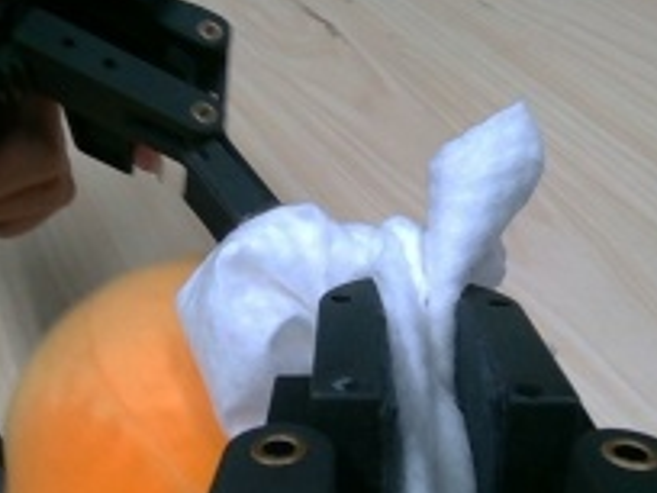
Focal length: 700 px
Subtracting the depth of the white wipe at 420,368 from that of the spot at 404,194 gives 0.209 m.
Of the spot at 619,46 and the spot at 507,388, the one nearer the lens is the spot at 507,388.
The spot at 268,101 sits 0.356 m from the camera.
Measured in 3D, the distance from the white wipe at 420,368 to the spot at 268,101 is 0.284 m.
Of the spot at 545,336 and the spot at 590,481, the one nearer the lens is the spot at 590,481.
